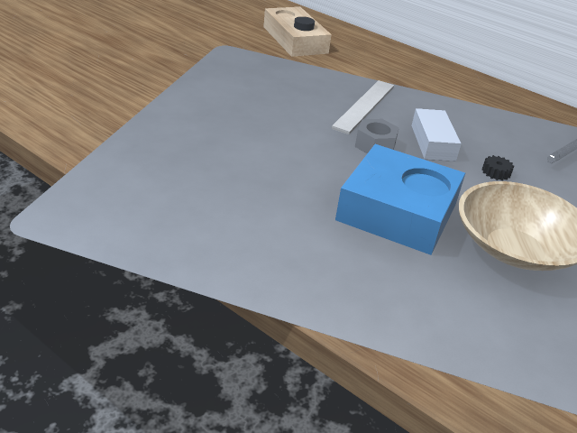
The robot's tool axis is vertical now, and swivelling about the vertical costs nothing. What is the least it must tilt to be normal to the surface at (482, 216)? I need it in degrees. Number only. 40
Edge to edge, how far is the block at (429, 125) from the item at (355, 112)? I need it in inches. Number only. 1.9
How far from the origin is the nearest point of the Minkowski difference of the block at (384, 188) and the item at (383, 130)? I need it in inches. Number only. 1.3
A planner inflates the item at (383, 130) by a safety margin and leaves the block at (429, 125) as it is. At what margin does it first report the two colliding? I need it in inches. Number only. 1.0
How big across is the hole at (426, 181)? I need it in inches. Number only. 1.7
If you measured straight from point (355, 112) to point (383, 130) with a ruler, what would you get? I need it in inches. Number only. 2.3
